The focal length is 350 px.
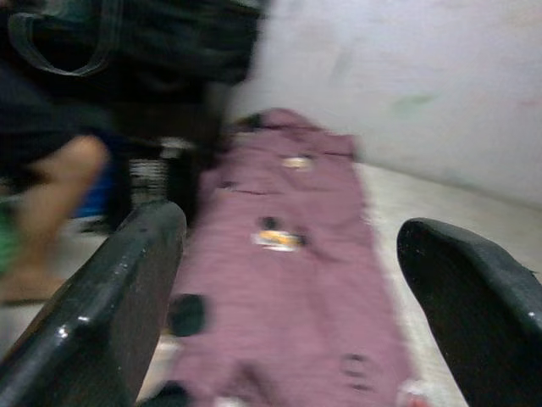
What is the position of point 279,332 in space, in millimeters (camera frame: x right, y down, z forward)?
(10, 201, 531)

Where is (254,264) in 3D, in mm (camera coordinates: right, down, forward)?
(-37, 119, 668)

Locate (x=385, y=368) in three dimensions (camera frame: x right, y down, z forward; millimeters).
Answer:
(167, 246, 509)

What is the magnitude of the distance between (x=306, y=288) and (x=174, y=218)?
0.578 meters

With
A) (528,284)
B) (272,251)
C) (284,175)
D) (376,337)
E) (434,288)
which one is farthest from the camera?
(284,175)

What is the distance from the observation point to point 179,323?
20.43 inches

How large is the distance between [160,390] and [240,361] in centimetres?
10.3

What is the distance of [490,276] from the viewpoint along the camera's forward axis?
0.218 feet

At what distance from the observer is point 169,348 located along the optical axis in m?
0.484

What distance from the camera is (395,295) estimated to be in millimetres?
715

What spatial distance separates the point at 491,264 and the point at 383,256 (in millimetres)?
808

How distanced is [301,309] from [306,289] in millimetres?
52

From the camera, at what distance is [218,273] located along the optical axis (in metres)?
0.624

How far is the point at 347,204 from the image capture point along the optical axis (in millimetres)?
962

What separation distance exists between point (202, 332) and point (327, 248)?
1.138ft

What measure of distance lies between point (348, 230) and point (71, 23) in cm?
95.7

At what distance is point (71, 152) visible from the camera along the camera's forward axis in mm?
862

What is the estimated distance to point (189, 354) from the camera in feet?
1.516

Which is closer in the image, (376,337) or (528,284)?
(528,284)

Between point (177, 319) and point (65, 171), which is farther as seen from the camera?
point (65, 171)

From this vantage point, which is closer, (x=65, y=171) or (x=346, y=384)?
(x=346, y=384)

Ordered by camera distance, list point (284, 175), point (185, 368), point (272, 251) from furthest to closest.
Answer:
point (284, 175) → point (272, 251) → point (185, 368)

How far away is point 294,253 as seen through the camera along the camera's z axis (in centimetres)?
72.5
